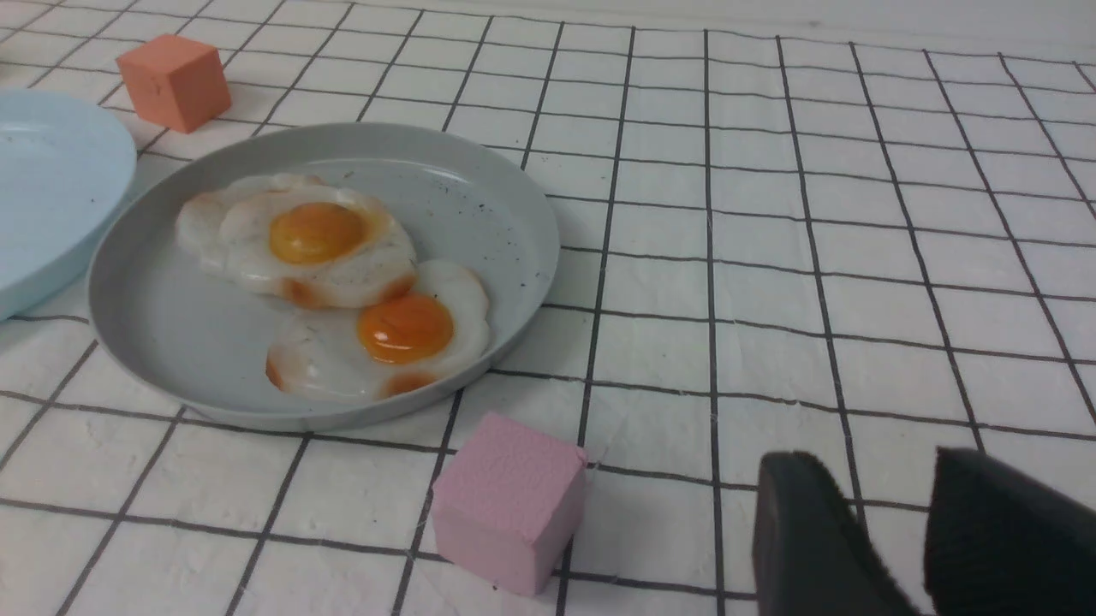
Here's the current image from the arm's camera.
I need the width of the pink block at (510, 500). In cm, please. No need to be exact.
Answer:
approximately 4 centimetres
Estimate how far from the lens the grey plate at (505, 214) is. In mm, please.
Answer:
approximately 368 millimetres
